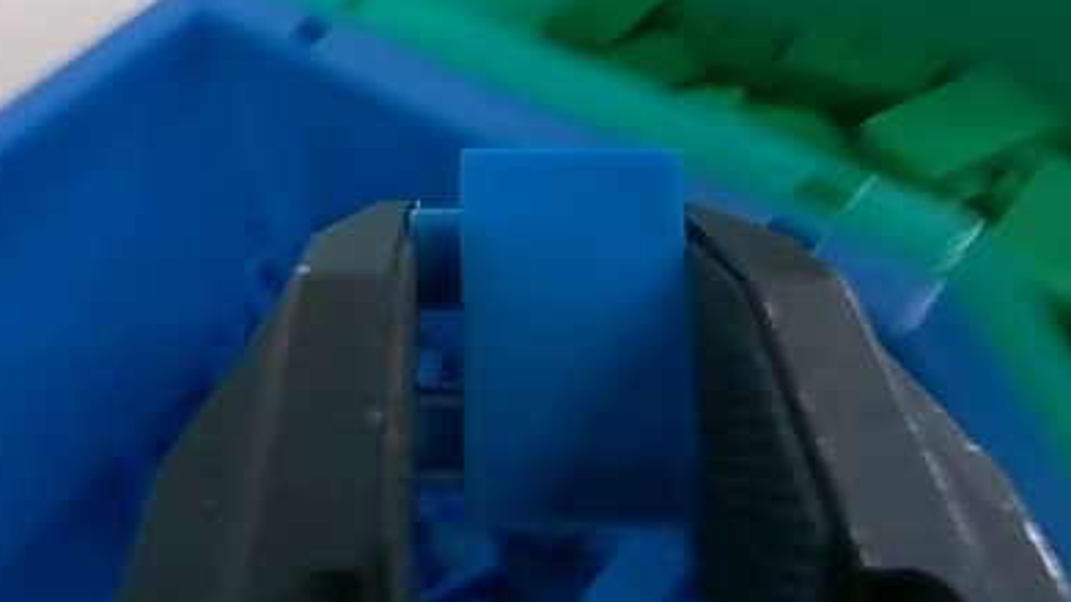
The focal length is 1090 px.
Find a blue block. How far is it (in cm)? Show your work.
Pixel: (564, 336)
Opposite edges: (574, 150), (580, 527)
Size in pixels = √((580 - 574)² + (527 - 150)²) = 377 px
Real size ≈ 3.0 cm
Depth = focal length · real size / size in pixels = 1090 · 3.0 / 377 = 8.7 cm
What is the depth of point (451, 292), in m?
0.09
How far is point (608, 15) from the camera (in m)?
0.28
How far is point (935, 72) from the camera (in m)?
0.24
